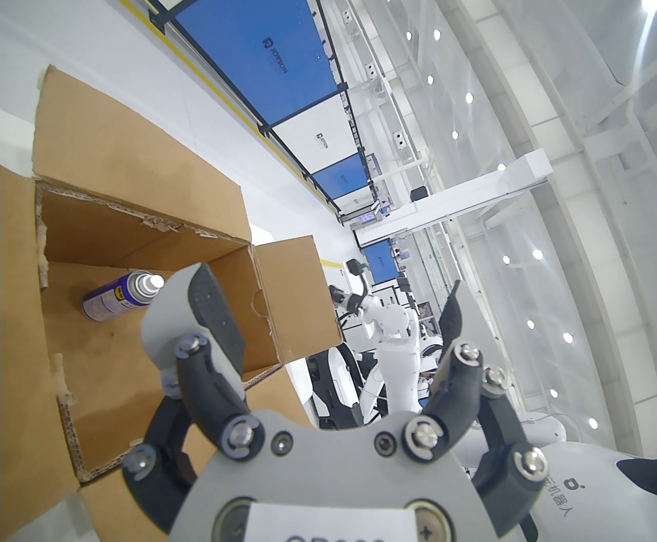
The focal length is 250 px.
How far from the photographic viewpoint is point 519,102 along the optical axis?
412.2 cm

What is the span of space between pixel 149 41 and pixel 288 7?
1078 millimetres

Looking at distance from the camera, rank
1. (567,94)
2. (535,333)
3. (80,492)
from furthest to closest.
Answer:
(535,333) > (567,94) > (80,492)

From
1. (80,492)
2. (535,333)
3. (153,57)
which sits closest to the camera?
(80,492)

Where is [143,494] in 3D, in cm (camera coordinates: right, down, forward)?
(-5.0, 5.8, 5.9)

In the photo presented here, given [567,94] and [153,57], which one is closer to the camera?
[153,57]

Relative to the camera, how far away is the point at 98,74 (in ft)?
3.581

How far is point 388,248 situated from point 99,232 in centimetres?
671.7

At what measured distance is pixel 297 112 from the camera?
2.873 metres

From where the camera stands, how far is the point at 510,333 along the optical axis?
6.098 meters

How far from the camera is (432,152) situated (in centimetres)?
623.8

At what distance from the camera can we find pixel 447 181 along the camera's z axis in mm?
6188

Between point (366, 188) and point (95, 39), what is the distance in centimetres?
460.0

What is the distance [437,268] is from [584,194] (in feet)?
12.022

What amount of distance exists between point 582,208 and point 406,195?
353.9 centimetres

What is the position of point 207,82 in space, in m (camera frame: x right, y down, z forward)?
(-1.124, -1.663, 2.063)

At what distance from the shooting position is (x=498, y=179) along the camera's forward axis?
4.814 metres

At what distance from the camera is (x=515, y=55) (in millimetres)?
4061

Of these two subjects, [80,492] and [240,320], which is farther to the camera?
[240,320]

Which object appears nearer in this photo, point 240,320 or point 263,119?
point 240,320

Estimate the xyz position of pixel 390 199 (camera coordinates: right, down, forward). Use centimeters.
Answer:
(148.2, -187.6, 639.7)

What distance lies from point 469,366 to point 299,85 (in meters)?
3.196

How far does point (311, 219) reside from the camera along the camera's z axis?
394.8 centimetres
